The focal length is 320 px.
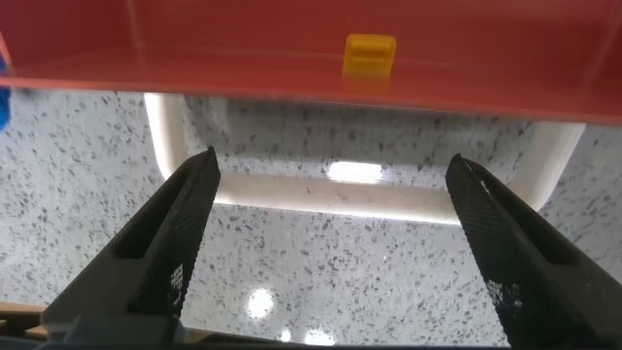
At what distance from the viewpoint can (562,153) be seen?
13.6 centimetres

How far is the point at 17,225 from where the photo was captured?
0.183 metres

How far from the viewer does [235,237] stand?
17.6 cm

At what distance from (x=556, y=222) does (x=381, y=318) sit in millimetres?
110

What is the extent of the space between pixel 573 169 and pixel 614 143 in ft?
0.059

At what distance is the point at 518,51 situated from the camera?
0.412 feet

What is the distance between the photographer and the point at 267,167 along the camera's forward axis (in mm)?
156

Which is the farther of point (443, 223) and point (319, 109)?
point (443, 223)

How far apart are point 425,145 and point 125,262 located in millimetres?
125

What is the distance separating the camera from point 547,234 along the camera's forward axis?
83mm

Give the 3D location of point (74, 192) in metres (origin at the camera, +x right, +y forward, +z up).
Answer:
(-0.128, 0.170, -0.007)

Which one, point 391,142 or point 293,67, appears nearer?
point 293,67

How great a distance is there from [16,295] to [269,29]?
24.2cm

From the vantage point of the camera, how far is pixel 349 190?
158 millimetres

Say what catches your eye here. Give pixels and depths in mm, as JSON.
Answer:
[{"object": "handle", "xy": [339, 194], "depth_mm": 160}]

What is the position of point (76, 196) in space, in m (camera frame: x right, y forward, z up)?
(-0.127, 0.171, -0.010)

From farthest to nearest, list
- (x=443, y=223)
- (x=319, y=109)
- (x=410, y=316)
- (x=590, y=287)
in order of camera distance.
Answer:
(x=410, y=316)
(x=443, y=223)
(x=319, y=109)
(x=590, y=287)

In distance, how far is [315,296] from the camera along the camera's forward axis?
0.192 metres
